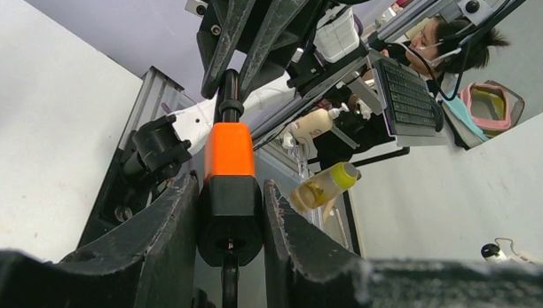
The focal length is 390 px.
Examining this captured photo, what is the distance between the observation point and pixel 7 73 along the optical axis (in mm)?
581

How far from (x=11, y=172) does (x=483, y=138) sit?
2563 millimetres

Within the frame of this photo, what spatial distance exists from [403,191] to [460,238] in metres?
0.510

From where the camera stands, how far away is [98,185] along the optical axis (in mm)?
608

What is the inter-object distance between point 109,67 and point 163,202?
74.2cm

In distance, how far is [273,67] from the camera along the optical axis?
0.227 meters

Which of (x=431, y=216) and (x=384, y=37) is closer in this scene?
(x=384, y=37)

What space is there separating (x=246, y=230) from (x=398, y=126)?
0.647m

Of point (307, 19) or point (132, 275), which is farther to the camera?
point (307, 19)

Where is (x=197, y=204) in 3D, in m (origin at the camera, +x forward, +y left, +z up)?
(0.128, 0.025, -0.017)

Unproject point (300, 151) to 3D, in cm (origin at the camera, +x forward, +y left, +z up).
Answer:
(119.8, -8.7, 0.9)

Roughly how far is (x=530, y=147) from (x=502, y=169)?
181mm

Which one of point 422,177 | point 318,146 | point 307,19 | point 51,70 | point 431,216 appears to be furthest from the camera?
point 422,177

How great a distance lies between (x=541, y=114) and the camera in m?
2.306

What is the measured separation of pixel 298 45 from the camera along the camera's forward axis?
0.229 meters

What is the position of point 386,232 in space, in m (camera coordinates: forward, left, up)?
(2.634, -0.760, -0.524)

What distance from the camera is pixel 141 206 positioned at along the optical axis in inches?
25.24

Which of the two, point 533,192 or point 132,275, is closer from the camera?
point 132,275

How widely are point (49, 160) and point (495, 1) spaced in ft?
2.581

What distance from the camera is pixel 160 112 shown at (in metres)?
0.798

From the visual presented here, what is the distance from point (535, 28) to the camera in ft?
8.638

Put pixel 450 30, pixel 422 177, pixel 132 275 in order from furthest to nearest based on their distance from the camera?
pixel 422 177 → pixel 450 30 → pixel 132 275

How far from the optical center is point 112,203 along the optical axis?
1.972ft
